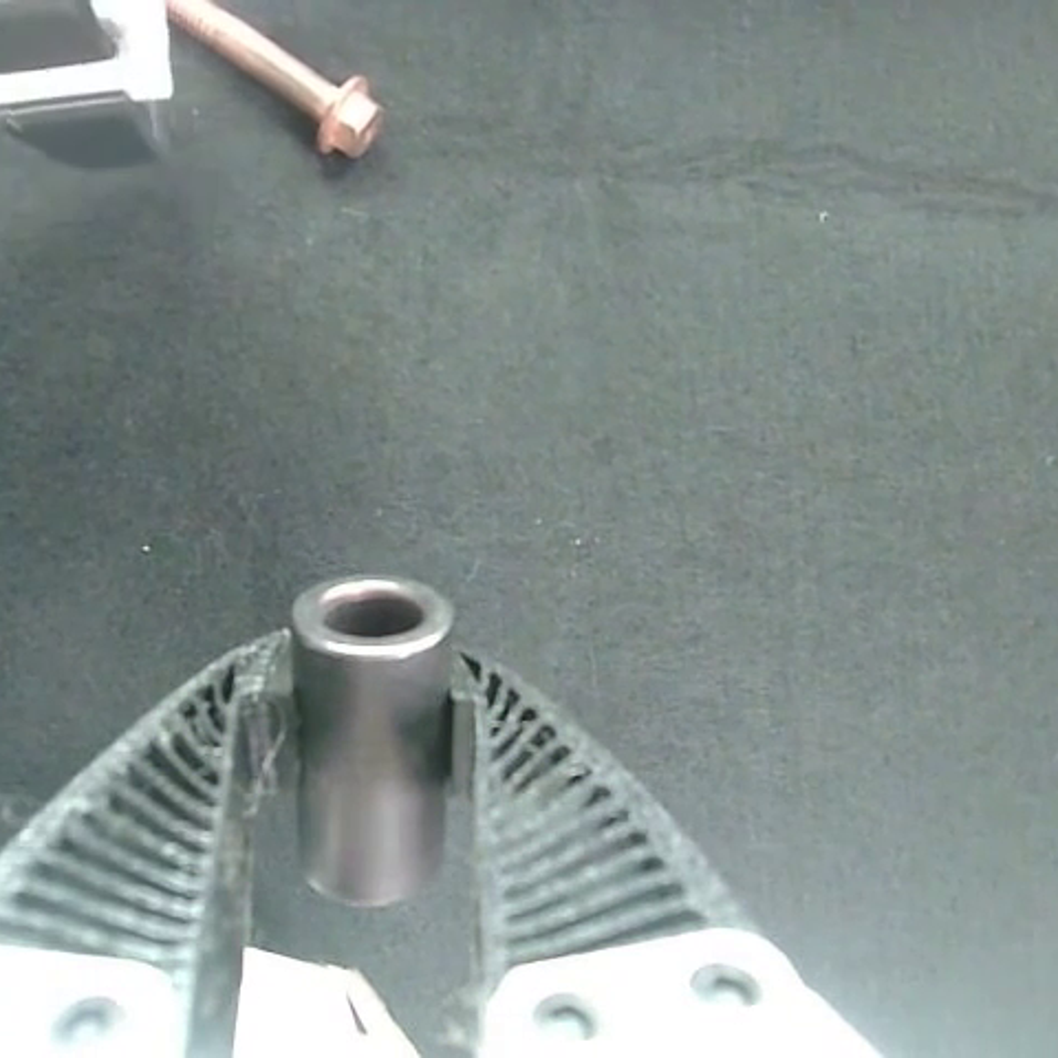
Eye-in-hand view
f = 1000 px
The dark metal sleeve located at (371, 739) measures nineteen millimetres across.
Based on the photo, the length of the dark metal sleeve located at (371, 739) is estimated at forty-three millimetres.
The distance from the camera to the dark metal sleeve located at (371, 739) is one hundred twenty-one millimetres.
